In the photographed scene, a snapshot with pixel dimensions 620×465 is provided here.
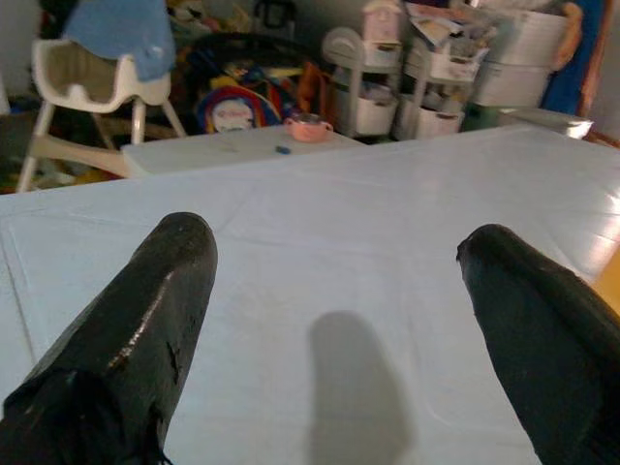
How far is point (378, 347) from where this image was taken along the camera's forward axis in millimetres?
162

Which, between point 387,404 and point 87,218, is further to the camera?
point 87,218

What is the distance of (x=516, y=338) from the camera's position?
7.9 cm

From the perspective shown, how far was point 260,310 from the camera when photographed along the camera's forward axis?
173 millimetres

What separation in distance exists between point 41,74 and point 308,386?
1475 mm

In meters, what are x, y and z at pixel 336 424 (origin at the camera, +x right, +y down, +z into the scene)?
(0.009, 0.065, 0.130)

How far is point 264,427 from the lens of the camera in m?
0.12

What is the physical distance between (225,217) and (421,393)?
0.496 ft

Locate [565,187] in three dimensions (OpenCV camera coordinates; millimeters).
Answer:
(260, -42, 402)

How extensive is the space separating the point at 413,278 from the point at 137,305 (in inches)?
6.70

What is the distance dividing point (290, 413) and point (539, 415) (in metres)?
0.08

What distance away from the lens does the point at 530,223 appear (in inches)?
12.21

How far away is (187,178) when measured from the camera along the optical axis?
285mm

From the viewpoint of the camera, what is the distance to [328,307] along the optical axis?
181 mm

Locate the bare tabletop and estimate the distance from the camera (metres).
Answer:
(387,252), 0.232 metres

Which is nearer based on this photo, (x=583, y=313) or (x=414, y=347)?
(x=583, y=313)

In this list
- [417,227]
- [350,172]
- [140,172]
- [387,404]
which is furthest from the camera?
[140,172]

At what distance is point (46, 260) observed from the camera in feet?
0.60
